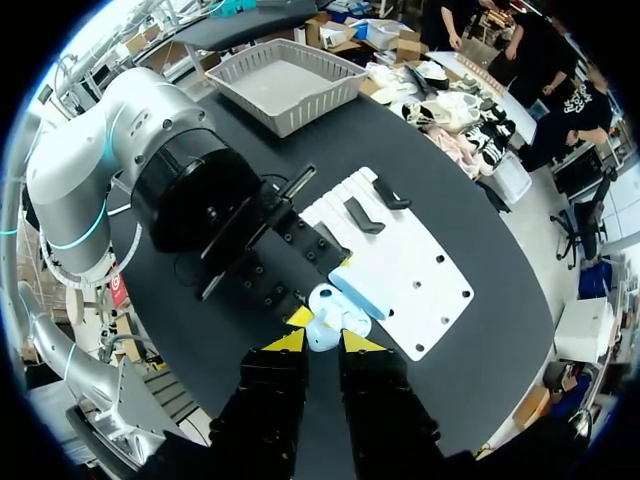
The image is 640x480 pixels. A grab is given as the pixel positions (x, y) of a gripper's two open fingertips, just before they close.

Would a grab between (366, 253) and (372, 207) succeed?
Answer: No

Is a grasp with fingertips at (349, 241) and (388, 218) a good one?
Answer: Yes

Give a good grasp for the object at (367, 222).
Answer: [[350, 229], [369, 212]]

